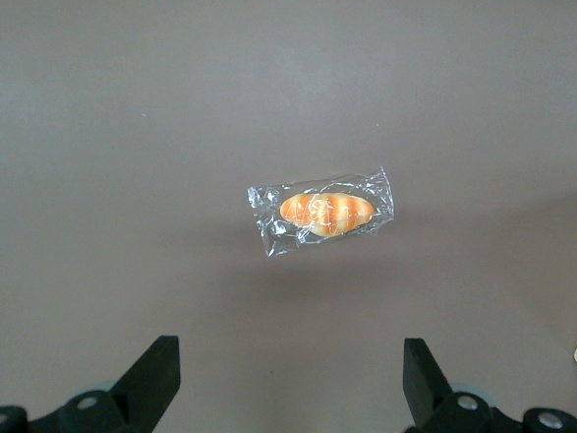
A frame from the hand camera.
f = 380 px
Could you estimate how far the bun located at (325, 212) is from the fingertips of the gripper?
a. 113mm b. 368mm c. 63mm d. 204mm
b
